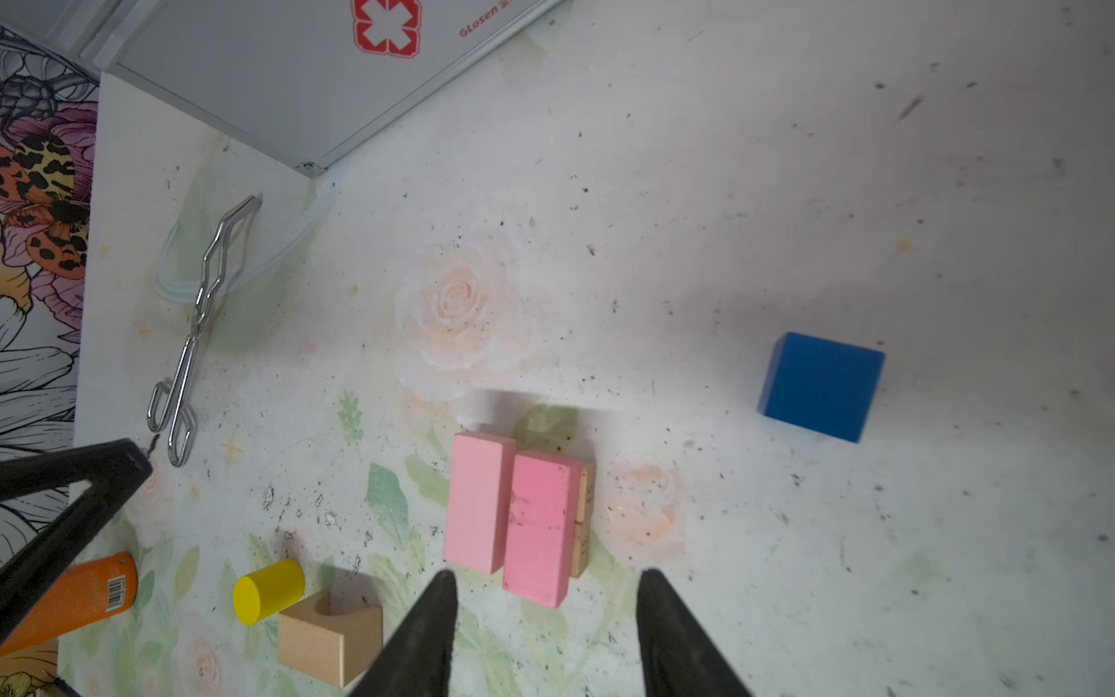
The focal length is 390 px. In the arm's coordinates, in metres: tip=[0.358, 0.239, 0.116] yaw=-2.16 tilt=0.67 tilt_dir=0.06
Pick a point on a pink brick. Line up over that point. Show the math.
Pink brick: at (482, 453)
Going straight down, the gripper lands at: (636, 491)
Gap right in the picture ≈ -0.067 m
Gap up in the picture ≈ 0.016 m
Picture right, in the arm's axes = (cos(yaw), sin(yaw)) = (cos(-2.16), sin(-2.16)) = (-0.556, -0.831)
Picture up, in the arm's axes = (-sin(yaw), cos(yaw)) = (0.831, -0.556)
Move = gap right · picture right + gap up · picture up = -0.067 · (-0.556, -0.831) + 0.016 · (0.831, -0.556) = (0.051, 0.047) m
Goal = tip + move = (0.358, 0.239) + (0.051, 0.047) = (0.409, 0.286) m
Length of the move = √(0.051² + 0.047²) = 0.069 m
Lined up to begin with (within 0.02 m)? 0.069 ≥ 0.02, so no
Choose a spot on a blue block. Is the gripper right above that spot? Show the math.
Blue block: at (822, 376)
Going straight down, the gripper lands at: (636, 491)
Gap right in the picture ≈ 0.072 m
Gap up in the picture ≈ 0.049 m
Picture right, in the arm's axes = (cos(yaw), sin(yaw)) = (cos(-2.16), sin(-2.16)) = (-0.556, -0.831)
Picture up, in the arm's axes = (-sin(yaw), cos(yaw)) = (0.831, -0.556)
Move = gap right · picture right + gap up · picture up = 0.072 · (-0.556, -0.831) + 0.049 · (0.831, -0.556) = (0.001, -0.087) m
Goal = tip + move = (0.358, 0.239) + (0.001, -0.087) = (0.359, 0.152) m
Length of the move = √(0.001² + (-0.087)²) = 0.087 m
Lined up (within 0.02 m)? 0.087 ≥ 0.02, so no
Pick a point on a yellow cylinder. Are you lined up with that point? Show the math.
Yellow cylinder: at (265, 591)
Going straight down, the gripper lands at: (636, 491)
Gap right in the picture ≈ -0.242 m
Gap up in the picture ≈ -0.077 m
Picture right, in the arm's axes = (cos(yaw), sin(yaw)) = (cos(-2.16), sin(-2.16)) = (-0.556, -0.831)
Picture up, in the arm's axes = (-sin(yaw), cos(yaw)) = (0.831, -0.556)
Move = gap right · picture right + gap up · picture up = -0.242 · (-0.556, -0.831) + (-0.077) · (0.831, -0.556) = (0.071, 0.244) m
Goal = tip + move = (0.358, 0.239) + (0.071, 0.244) = (0.429, 0.483) m
Length of the move = √(0.071² + 0.244²) = 0.254 m
Lined up (within 0.02 m)? 0.254 ≥ 0.02, so no
